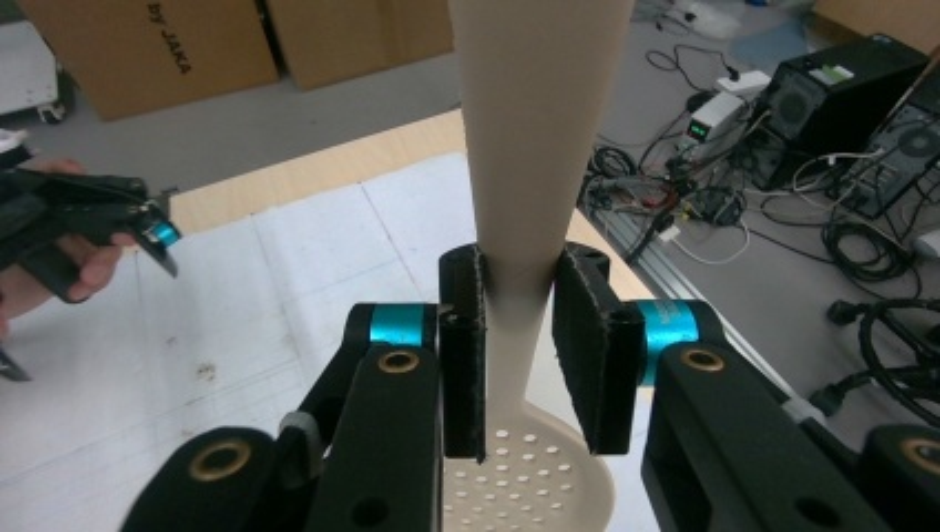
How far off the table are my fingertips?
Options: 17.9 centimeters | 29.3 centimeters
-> 29.3 centimeters
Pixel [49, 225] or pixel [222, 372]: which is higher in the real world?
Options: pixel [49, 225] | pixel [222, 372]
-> pixel [49, 225]
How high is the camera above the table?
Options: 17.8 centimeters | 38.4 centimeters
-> 38.4 centimeters
